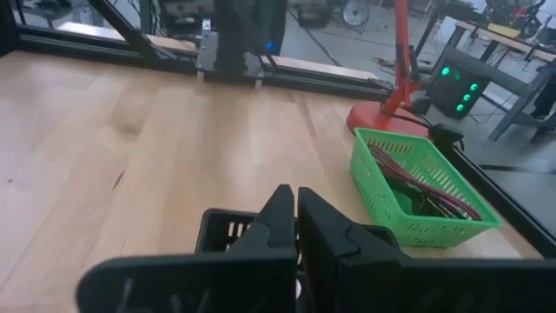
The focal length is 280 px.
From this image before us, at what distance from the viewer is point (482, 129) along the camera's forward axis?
299.5 centimetres

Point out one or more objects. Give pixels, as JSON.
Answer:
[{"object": "maroon cord", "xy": [415, 181]}]

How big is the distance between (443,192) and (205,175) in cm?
26.4

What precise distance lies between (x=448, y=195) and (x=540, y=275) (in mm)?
307

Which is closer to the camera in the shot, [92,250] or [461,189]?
[92,250]

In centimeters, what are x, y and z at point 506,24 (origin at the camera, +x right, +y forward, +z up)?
(239.5, 293.5, 137.4)

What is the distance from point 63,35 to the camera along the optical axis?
490mm

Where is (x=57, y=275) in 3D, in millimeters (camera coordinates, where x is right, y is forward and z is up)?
(-159, 204, -86)

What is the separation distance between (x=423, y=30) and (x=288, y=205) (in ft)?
14.659

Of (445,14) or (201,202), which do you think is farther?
(445,14)

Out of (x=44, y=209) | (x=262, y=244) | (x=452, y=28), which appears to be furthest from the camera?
(x=452, y=28)

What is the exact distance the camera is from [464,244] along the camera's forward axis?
12.65 inches

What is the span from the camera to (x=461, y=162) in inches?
17.95

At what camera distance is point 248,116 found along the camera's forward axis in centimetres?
44.9

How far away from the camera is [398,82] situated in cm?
47.8

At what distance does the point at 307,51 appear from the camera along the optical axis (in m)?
3.355

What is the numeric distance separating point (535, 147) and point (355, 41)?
2487 millimetres

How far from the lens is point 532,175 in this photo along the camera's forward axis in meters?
2.391
